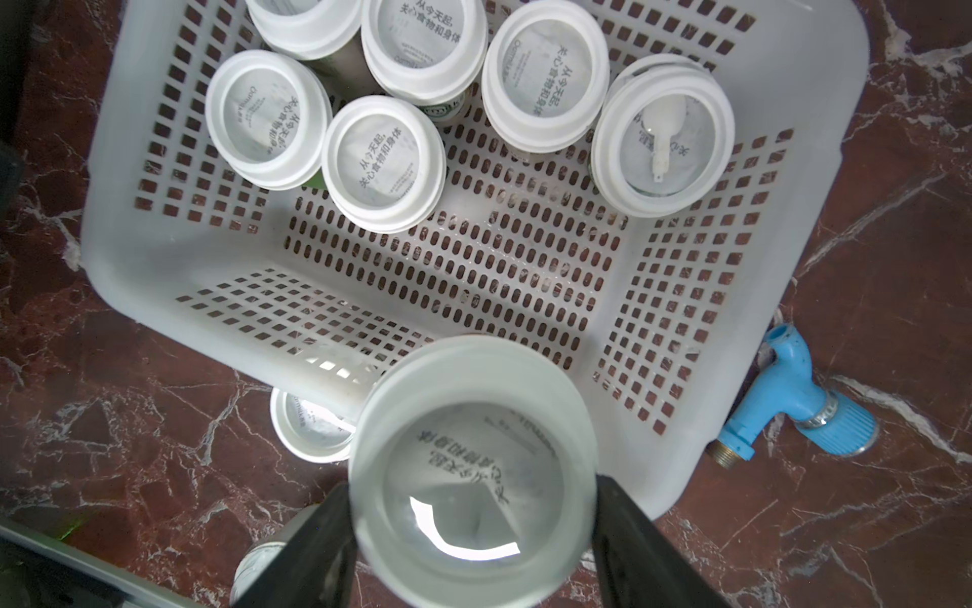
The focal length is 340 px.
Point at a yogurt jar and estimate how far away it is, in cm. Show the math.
Pixel: (423, 39)
Opposite edges: (367, 62), (482, 62)
Apparent size = 482 - 367 = 115 px
True size ≈ 6.5 cm
Depth = focal length · true size / apparent size = 340 · 6.5 / 115 = 19.2 cm
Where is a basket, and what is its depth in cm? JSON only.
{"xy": [305, 298], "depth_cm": 25.6}
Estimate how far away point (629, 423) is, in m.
0.209
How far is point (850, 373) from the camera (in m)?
0.266
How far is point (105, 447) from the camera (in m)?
0.314
